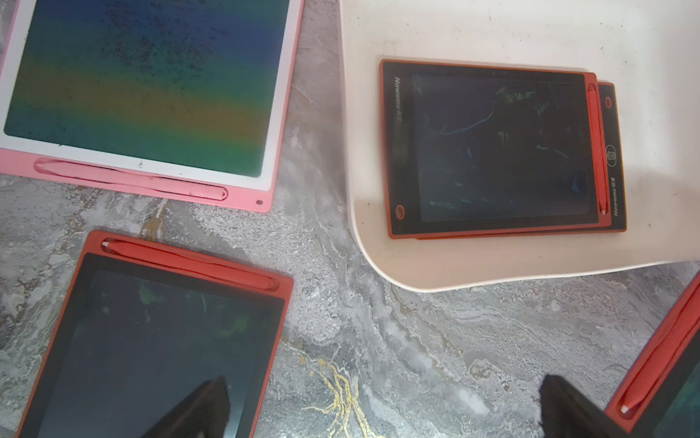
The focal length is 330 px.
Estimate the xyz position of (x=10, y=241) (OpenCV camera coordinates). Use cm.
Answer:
(-22.7, 1.4, 24.7)

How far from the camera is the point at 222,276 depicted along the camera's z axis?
258 mm

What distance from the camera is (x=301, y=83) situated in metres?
0.277

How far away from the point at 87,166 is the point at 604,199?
434mm

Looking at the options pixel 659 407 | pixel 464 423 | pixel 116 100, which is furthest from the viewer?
pixel 464 423

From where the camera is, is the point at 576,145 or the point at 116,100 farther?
the point at 576,145

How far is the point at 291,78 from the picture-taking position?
10.76 inches

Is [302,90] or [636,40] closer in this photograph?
[302,90]

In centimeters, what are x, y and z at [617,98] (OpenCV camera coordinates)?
(28.3, -11.9, 31.3)

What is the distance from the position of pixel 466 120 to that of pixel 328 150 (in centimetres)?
12.6

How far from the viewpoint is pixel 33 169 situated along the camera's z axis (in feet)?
0.809

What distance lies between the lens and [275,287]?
10.30 inches

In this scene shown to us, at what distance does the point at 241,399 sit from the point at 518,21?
396 mm

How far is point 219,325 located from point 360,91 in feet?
0.674

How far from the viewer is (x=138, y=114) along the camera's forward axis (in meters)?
0.256

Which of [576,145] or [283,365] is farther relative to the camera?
[576,145]

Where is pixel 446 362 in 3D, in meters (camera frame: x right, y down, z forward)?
(0.084, 0.115, 0.277)

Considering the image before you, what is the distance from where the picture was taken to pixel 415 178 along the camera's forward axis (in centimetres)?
27.2

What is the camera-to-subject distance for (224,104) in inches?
10.37

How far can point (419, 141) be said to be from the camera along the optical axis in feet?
0.901

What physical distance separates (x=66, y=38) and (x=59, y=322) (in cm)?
18.7

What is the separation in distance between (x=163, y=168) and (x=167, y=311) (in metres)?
0.097

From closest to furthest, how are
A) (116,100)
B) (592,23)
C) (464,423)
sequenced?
(116,100), (464,423), (592,23)
